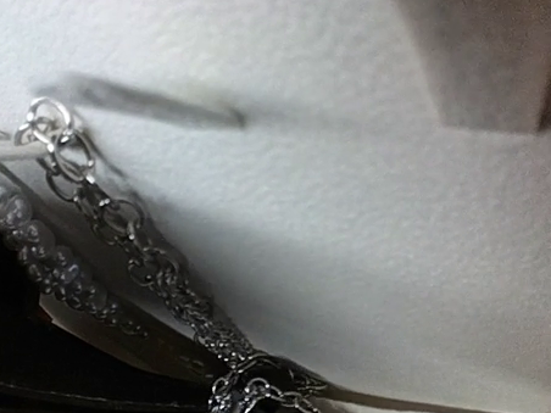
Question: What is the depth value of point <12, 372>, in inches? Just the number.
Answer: 3.1

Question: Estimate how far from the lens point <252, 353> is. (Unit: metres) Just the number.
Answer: 0.097

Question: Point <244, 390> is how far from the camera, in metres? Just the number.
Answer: 0.093

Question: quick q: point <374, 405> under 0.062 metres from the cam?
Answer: No.

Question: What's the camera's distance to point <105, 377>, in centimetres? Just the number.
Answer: 9.2

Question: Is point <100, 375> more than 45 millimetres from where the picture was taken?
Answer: Yes.

